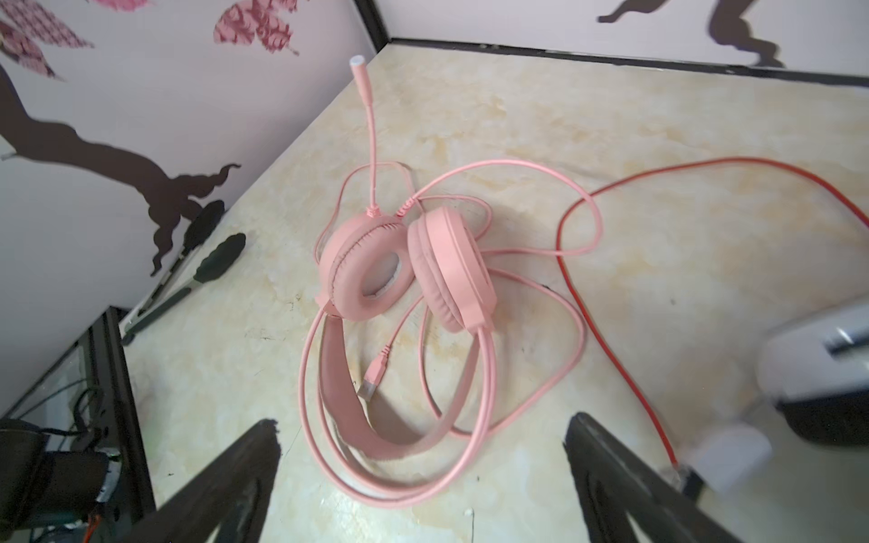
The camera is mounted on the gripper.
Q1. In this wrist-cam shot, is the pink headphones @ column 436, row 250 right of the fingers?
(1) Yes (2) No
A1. (1)

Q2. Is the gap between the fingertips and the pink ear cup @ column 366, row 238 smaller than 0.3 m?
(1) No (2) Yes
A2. (2)

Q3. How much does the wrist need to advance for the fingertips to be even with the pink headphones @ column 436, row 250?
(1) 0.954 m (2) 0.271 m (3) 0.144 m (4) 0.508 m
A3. (3)

